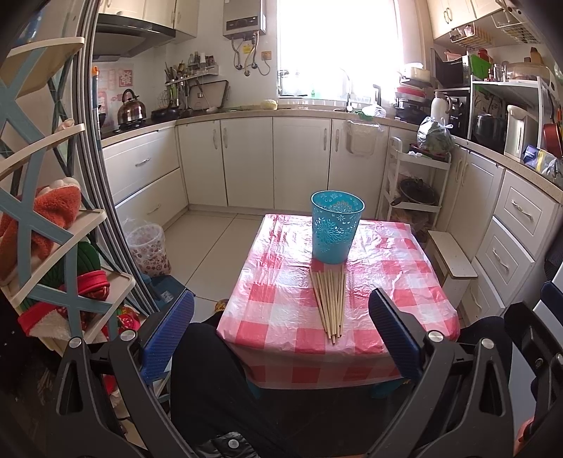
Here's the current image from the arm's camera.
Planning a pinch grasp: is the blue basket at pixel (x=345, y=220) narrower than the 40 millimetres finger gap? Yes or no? No
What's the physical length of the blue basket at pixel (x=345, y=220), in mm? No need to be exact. 193 millimetres
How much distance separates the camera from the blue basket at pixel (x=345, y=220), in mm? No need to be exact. 476 millimetres
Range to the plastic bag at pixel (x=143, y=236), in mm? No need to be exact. 1025 millimetres
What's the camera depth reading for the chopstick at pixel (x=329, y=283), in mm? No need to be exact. 492 millimetres
